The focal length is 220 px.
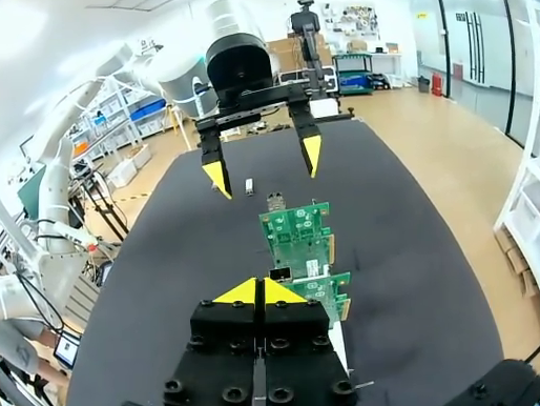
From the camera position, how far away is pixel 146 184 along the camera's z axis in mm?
2438

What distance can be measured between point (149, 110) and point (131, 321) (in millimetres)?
4075

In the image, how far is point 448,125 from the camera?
194.6cm

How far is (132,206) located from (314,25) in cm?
271.8

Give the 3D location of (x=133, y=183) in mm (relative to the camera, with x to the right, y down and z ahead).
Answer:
(-1835, -257, 2588)

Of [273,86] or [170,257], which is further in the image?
[170,257]

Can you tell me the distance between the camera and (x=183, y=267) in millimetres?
362

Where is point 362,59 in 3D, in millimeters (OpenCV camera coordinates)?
(1632, -2496, 3030)

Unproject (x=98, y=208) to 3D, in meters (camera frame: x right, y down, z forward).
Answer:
(-1.307, 0.050, 1.321)

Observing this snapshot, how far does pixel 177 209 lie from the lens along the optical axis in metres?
0.50

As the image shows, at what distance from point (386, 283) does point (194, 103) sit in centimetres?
44.0

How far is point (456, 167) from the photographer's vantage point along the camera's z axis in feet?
4.60

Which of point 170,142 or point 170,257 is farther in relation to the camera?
point 170,142

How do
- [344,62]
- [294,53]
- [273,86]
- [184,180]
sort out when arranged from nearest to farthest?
[273,86], [184,180], [294,53], [344,62]

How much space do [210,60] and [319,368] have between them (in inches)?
9.54

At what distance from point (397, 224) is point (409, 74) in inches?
185.98

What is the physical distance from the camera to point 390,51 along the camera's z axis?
299.7 cm

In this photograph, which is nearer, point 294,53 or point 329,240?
point 329,240

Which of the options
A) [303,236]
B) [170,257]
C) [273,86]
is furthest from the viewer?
[170,257]

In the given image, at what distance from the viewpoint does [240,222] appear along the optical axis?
42.4cm

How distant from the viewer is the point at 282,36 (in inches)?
113.68

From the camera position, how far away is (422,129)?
6.451ft

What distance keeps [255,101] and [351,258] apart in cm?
25.2
